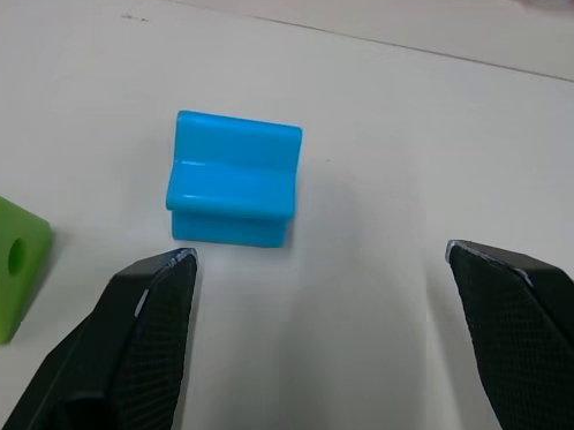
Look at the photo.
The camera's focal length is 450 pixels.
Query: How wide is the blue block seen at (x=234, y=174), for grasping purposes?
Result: That'd be about 1.2 inches.
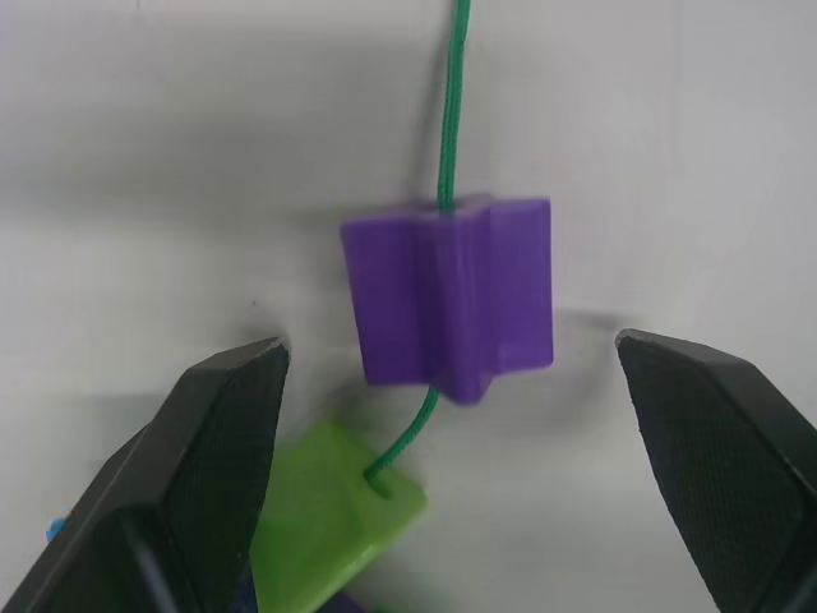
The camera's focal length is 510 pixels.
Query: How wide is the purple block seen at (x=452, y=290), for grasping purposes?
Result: That'd be about 1.4 inches.
